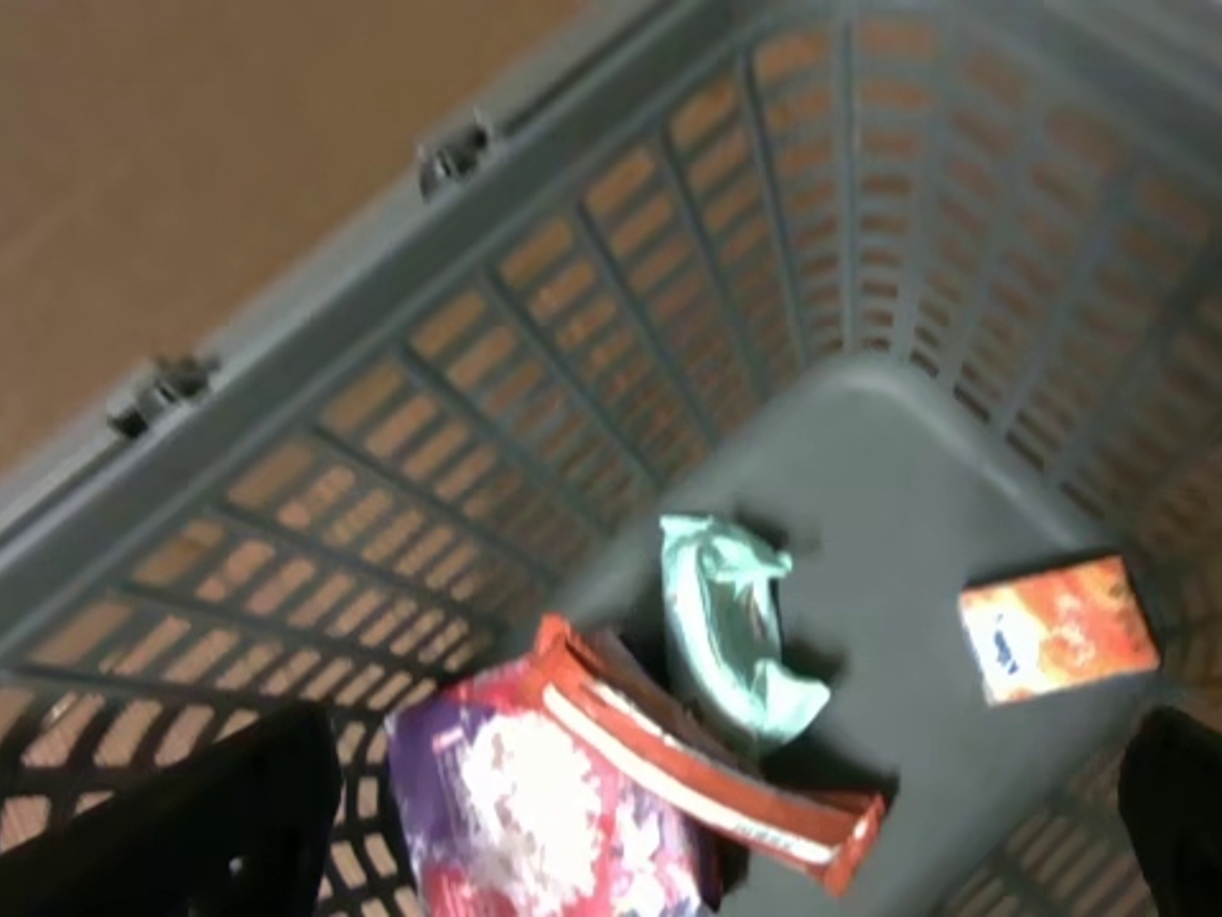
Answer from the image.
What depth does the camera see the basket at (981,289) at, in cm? 33.8 cm
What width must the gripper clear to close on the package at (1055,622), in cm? 5.0 cm
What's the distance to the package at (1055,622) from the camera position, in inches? 14.8 in
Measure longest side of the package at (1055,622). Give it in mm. 76 mm
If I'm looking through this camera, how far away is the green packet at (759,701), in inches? 15.3 in
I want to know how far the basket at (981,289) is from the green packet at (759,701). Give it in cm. 21.0 cm
